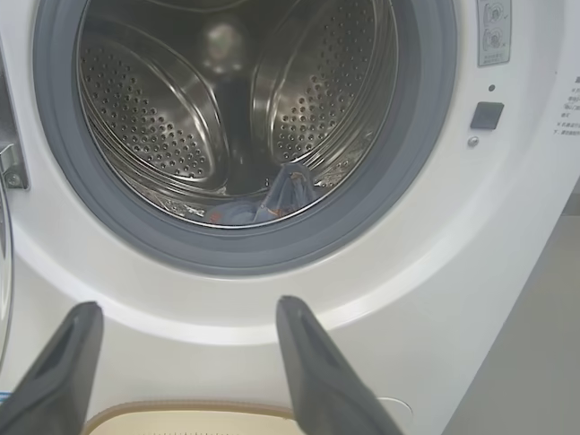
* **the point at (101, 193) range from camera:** 376 mm.
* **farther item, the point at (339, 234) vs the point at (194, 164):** The point at (194, 164).
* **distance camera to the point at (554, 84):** 382 mm.
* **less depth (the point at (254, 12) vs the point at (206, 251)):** The point at (206, 251).
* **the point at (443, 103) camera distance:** 391 mm.
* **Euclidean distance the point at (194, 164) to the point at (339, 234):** 401 mm.
